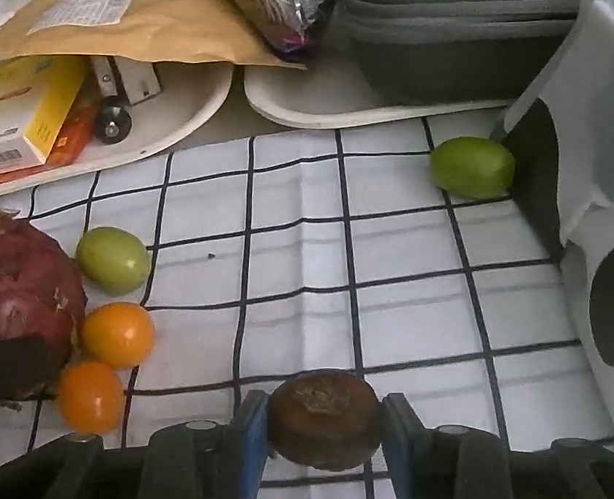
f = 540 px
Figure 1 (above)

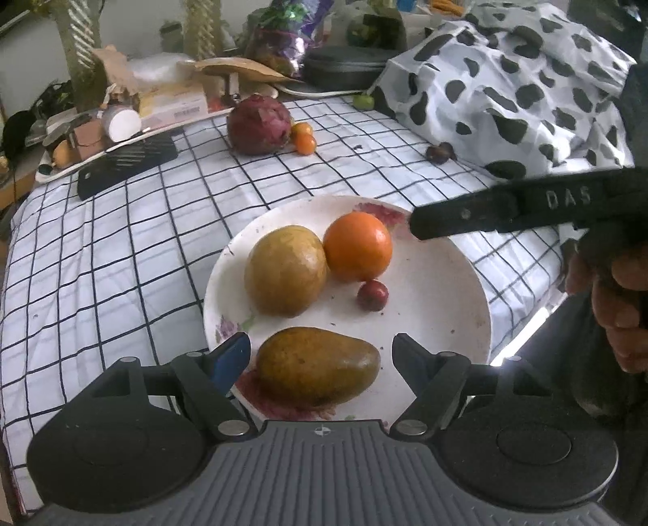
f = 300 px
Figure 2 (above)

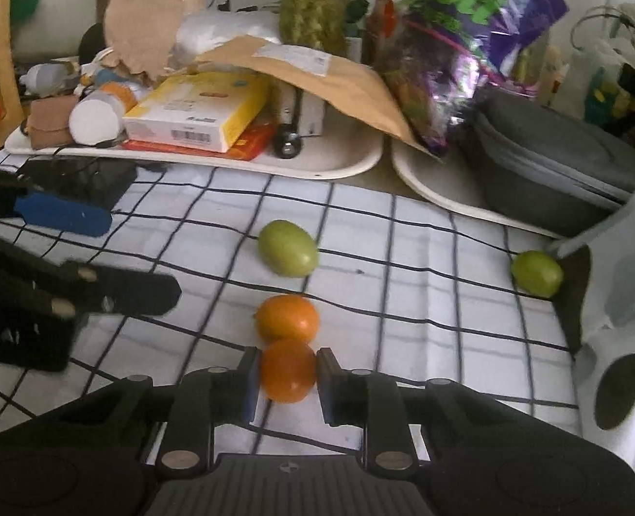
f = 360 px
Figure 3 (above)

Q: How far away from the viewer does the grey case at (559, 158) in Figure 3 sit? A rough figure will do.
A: Along the camera's viewing axis, the grey case at (559, 158) in Figure 3 is 0.20 metres out.
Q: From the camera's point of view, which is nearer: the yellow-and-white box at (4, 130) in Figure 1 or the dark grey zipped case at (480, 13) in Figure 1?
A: Of the yellow-and-white box at (4, 130) in Figure 1 and the dark grey zipped case at (480, 13) in Figure 1, the shallower in depth is the dark grey zipped case.
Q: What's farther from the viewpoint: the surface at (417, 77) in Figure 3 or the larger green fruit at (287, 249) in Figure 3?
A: Given the surface at (417, 77) in Figure 3 and the larger green fruit at (287, 249) in Figure 3, the farther one from the lens is the surface at (417, 77) in Figure 3.
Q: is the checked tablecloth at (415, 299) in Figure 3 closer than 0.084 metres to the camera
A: no
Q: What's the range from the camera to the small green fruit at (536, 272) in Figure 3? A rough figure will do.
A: The small green fruit at (536, 272) in Figure 3 is at a depth of 0.21 metres.
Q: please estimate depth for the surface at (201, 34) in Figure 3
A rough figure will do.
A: The surface at (201, 34) in Figure 3 has a depth from the camera of 0.33 metres.
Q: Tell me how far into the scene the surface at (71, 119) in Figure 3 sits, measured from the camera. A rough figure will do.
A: Looking through the camera, the surface at (71, 119) in Figure 3 is about 0.27 metres away.
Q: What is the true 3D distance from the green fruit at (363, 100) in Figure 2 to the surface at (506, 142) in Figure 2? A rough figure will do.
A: Taking depth into account, the green fruit at (363, 100) in Figure 2 and the surface at (506, 142) in Figure 2 are 0.24 metres apart.
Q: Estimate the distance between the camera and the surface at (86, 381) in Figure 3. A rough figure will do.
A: The z-distance from the camera to the surface at (86, 381) in Figure 3 is 0.16 metres.
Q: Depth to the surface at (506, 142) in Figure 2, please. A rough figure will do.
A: The surface at (506, 142) in Figure 2 is at a depth of 0.34 metres.
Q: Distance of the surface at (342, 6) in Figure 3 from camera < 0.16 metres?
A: no
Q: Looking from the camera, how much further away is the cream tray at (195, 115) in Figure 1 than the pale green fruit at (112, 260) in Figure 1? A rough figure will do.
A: The cream tray at (195, 115) in Figure 1 is farther from the camera than the pale green fruit at (112, 260) in Figure 1 by 0.07 metres.
